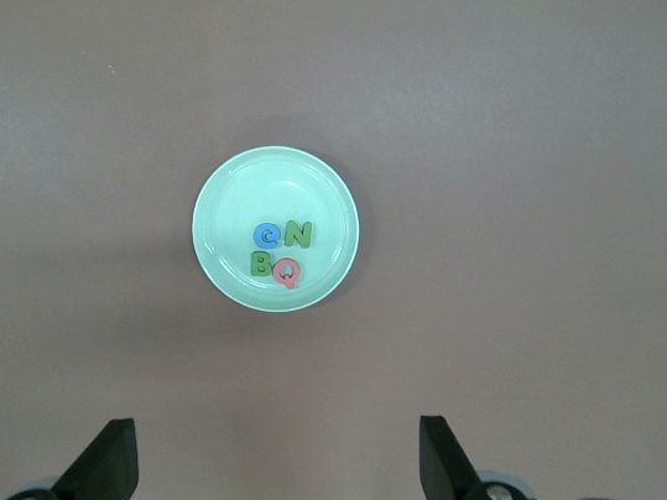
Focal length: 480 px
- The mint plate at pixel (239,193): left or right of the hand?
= left
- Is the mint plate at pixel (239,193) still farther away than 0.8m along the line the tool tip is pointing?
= No.
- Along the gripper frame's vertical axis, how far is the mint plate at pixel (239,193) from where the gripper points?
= Up 0.080m.
